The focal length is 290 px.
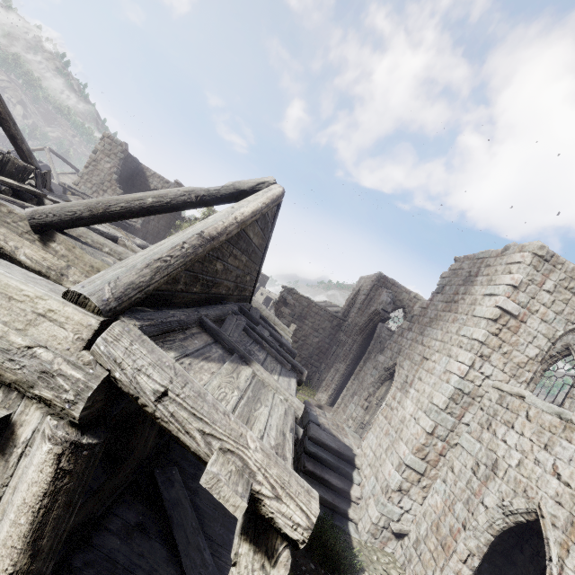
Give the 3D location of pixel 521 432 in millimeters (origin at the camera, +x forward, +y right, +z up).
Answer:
(7582, 6172, -3827)

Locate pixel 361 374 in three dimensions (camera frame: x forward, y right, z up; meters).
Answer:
(16.12, 4.16, -4.86)

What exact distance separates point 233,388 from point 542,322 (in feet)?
34.5

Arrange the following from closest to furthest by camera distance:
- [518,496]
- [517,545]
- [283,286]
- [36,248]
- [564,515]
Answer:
1. [36,248]
2. [564,515]
3. [518,496]
4. [517,545]
5. [283,286]

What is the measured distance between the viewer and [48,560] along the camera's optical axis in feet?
7.91

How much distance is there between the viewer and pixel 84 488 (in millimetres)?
2531

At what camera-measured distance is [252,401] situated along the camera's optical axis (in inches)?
147

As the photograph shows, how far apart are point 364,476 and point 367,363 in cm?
632

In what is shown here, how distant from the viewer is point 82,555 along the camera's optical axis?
11.8 feet

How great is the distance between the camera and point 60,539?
2475mm

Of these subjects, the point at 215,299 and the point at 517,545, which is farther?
the point at 517,545

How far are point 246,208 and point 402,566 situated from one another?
11174 millimetres

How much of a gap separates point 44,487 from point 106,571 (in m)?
2.40

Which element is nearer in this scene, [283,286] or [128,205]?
[128,205]

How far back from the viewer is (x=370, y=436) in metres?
11.8

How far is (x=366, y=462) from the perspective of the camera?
11125mm

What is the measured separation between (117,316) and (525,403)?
10.1m

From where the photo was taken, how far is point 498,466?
7648mm

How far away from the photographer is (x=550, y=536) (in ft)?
19.2

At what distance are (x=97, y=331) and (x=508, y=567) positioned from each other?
13.6m

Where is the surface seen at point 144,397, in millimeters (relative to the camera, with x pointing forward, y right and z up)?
(2416, -1204, -925)

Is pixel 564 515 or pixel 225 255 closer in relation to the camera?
pixel 225 255

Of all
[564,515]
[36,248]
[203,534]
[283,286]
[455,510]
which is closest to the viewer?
[203,534]
